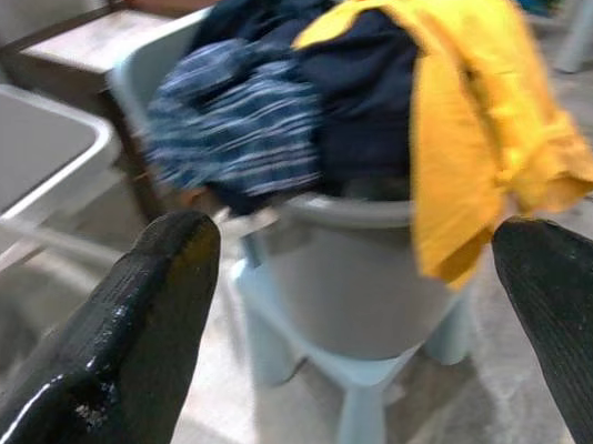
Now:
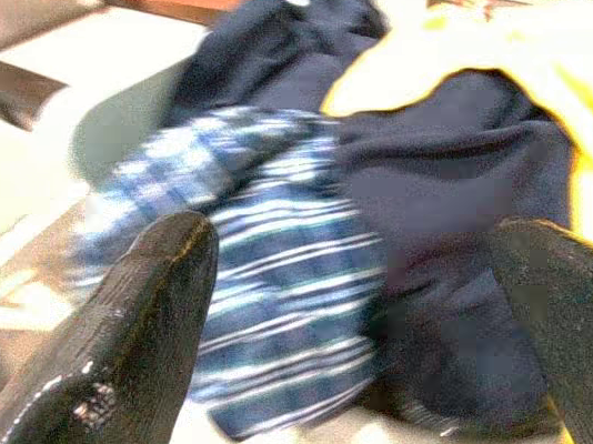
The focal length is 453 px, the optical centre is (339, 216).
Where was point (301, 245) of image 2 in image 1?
[278, 100]
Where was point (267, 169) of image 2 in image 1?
[259, 69]
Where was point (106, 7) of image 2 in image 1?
[112, 8]
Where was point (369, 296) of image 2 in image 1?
[316, 124]
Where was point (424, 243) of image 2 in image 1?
[340, 89]
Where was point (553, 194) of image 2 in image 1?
[408, 68]
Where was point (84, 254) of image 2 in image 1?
[163, 102]
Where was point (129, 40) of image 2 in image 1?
[135, 35]
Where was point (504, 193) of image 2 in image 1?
[380, 65]
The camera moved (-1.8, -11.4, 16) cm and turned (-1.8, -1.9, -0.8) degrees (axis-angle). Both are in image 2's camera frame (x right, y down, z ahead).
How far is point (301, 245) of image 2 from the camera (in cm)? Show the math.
In image 1: (278, 100)
Lens distortion: small
Corrected for the turn = (278, 100) rotated by (1.8, 1.9, 0.8) degrees = (295, 84)
Disparity in y = 84 - 245 = -161 px
Pixels from centre = 84 - 216 = -132 px
Depth = (focal length * move down - pixels from centre * move ahead) / disparity = (453 * (-11.4) - (-132) * 16) / (-161) = (-5164.2 - (-2112)) / (-161) = -3052.2 / (-161) = 19.0 cm
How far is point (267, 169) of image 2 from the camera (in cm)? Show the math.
In image 1: (259, 69)
Lens distortion: small
Corrected for the turn = (259, 69) rotated by (1.8, 1.9, 0.8) degrees = (276, 53)
Disparity in y = 53 - 169 = -116 px
Pixels from centre = 53 - 216 = -163 px
Depth = (focal length * move down - pixels from centre * move ahead) / disparity = (453 * (-11.4) - (-163) * 16) / (-116) = (-5164.2 - (-2608)) / (-116) = -2556.2 / (-116) = 22.0 cm
